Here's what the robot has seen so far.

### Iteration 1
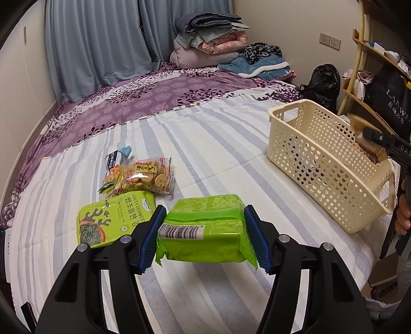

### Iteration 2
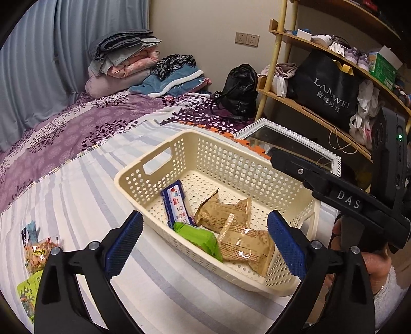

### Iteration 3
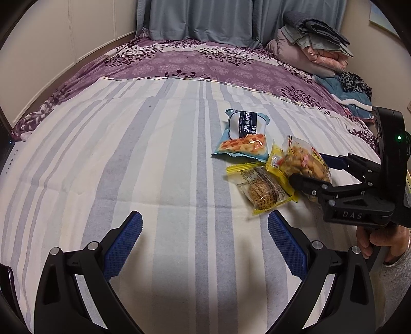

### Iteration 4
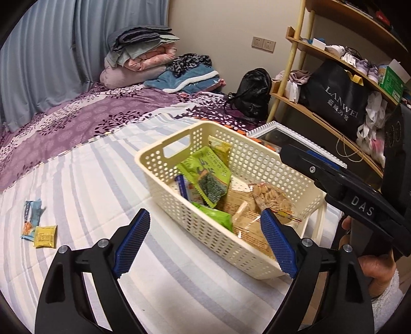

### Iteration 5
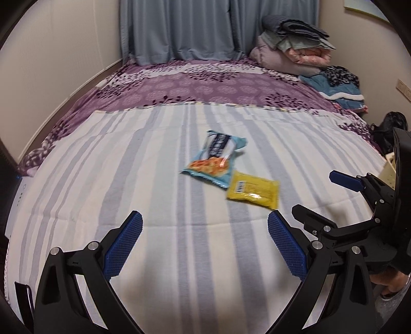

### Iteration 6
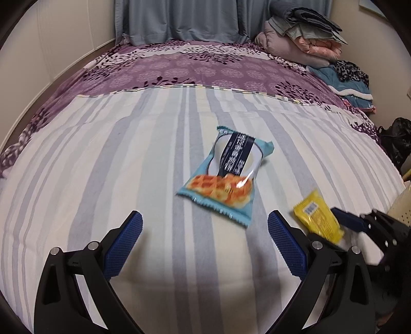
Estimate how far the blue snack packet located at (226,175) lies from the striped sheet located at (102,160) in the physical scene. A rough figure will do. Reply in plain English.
It comes to 17 cm.

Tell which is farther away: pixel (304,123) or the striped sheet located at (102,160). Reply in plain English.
I think pixel (304,123).

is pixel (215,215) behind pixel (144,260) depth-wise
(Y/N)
Y.

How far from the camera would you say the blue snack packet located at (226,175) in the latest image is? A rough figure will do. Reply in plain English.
The camera is 15 cm from the blue snack packet located at (226,175) in the latest image.

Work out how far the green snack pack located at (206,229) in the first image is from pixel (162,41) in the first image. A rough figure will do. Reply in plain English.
approx 161 cm

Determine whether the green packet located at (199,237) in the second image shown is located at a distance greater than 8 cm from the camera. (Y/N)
Y.

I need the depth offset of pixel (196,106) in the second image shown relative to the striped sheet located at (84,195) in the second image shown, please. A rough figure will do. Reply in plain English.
The gap is 60 cm.

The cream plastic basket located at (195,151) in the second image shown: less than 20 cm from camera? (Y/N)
N.

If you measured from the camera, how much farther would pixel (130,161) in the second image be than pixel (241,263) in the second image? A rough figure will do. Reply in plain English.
The gap is 19 cm.

